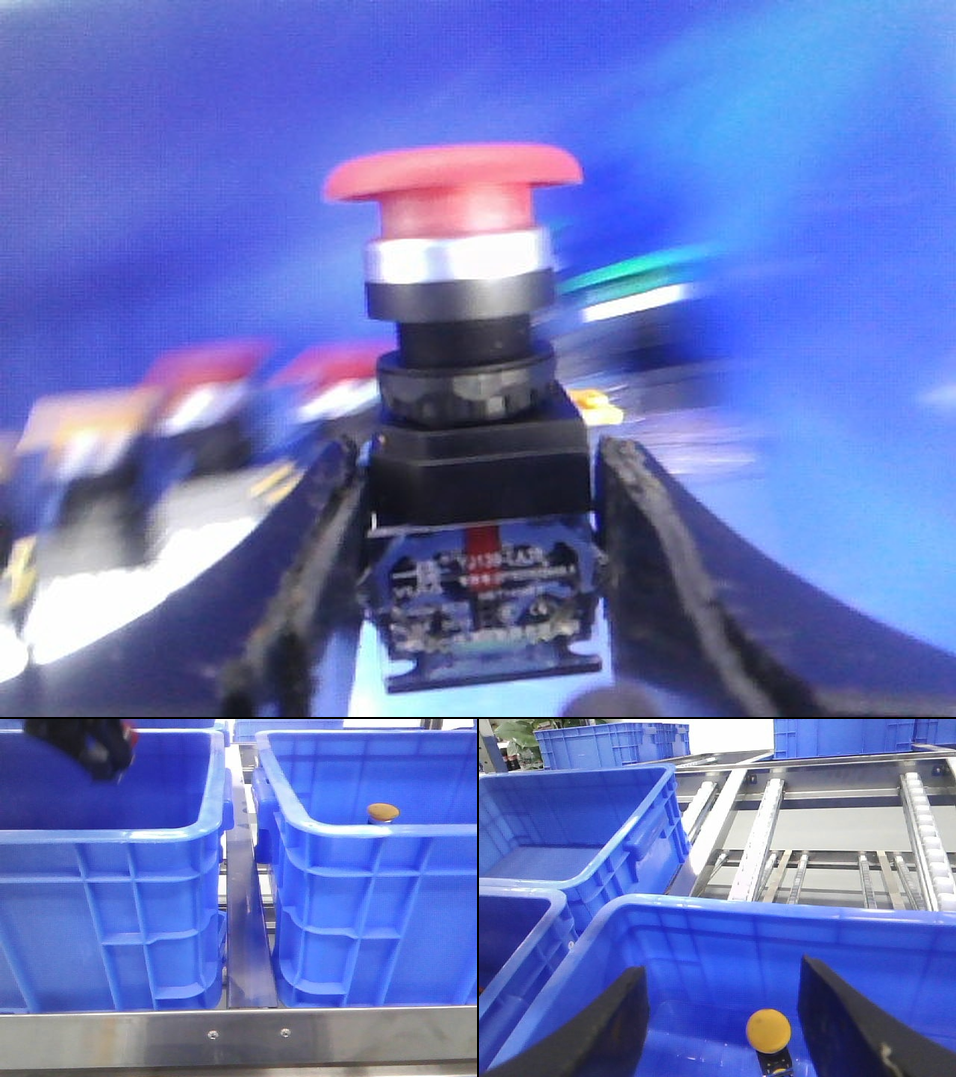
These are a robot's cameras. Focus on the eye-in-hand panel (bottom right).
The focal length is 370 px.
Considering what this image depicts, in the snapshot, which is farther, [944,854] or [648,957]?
[944,854]

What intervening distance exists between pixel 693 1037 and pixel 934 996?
243 mm

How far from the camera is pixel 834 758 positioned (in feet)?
3.09

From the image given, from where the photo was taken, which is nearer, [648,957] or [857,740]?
[648,957]

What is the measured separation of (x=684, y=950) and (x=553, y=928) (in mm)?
130

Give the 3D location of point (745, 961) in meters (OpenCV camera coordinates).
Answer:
(0.029, 0.071, 0.362)

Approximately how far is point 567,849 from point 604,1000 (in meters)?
0.76

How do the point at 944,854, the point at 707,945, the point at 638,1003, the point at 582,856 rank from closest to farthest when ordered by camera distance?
the point at 638,1003 < the point at 707,945 < the point at 944,854 < the point at 582,856

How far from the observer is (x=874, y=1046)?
0.226 ft

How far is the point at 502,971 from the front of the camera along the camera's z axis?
308 millimetres

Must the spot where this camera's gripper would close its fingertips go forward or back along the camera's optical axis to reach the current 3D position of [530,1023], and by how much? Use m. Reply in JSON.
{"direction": "forward", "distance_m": 0.149}

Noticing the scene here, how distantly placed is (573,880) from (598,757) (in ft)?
4.05

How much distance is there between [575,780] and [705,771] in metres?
0.41

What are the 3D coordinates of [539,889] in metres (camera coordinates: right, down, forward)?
(-0.185, 0.000, 0.391)

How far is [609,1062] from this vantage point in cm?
8.1

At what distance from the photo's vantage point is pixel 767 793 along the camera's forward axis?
90.4 cm

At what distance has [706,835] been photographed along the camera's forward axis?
0.72m

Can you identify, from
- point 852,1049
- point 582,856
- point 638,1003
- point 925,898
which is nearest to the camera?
point 852,1049

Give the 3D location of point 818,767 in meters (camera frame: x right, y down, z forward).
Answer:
(0.256, -0.305, 0.921)

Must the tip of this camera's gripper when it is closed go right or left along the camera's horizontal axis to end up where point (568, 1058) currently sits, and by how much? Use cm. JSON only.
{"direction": "left", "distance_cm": 3.0}

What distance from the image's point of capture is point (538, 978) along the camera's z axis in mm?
338

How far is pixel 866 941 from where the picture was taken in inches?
11.98

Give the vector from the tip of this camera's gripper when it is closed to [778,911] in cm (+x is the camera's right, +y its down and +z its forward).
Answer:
(5.1, -1.3, 19.6)

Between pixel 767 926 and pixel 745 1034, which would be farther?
pixel 745 1034

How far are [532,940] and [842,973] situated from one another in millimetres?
283

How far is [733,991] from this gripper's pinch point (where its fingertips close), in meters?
0.30

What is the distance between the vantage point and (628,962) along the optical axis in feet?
1.23
